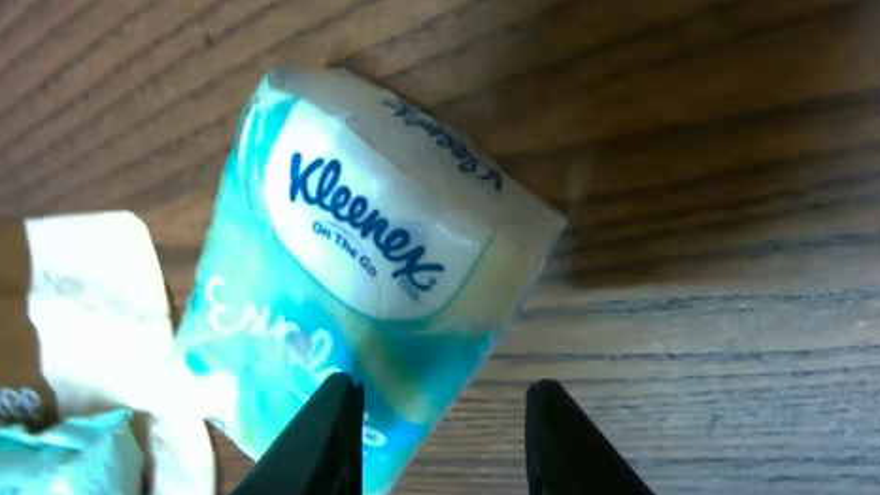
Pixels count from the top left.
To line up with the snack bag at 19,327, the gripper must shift left.
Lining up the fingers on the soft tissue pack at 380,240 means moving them 0.012 metres left and 0.025 metres up.
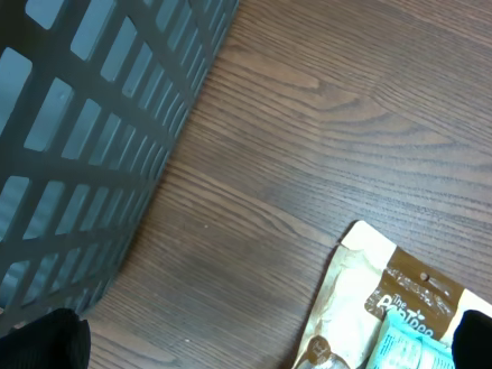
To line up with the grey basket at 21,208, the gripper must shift left.
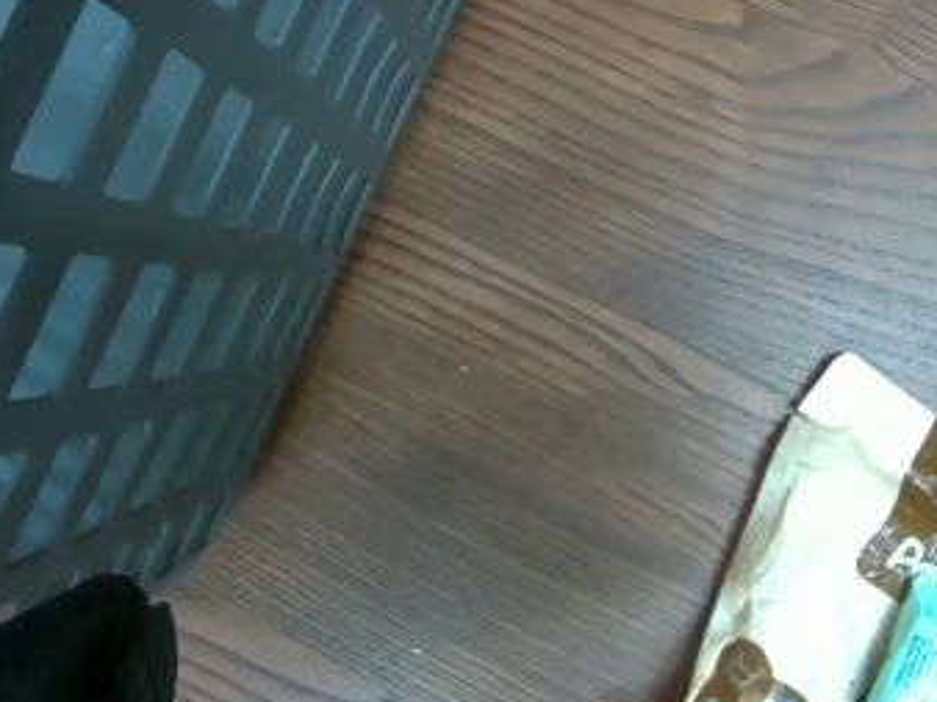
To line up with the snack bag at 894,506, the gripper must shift right.
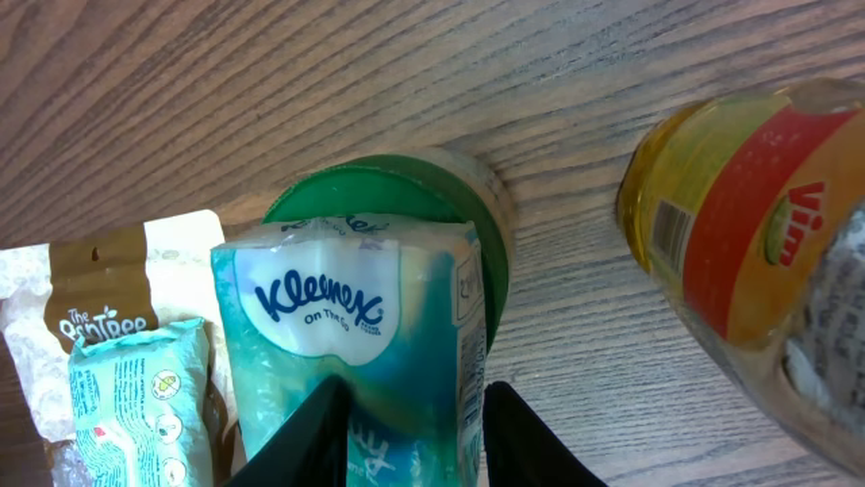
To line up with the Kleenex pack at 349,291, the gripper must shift left.
